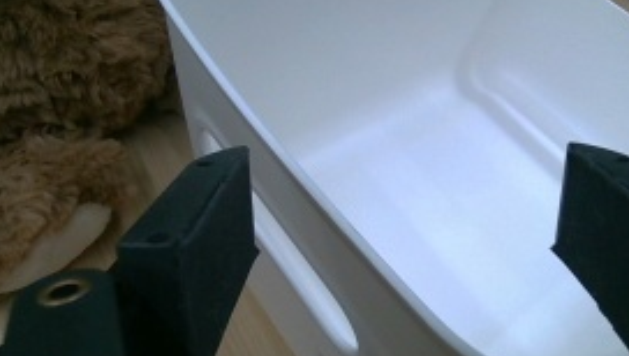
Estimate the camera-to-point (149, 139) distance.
Roughly 297 millimeters.
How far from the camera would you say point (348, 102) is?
Around 287 millimeters.
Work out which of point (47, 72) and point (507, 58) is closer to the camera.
Point (47, 72) is nearer the lens.
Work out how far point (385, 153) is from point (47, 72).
Close to 172 millimeters.
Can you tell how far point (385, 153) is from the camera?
289 millimeters, roughly.
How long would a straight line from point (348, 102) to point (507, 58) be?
Best guess: 113 millimeters.
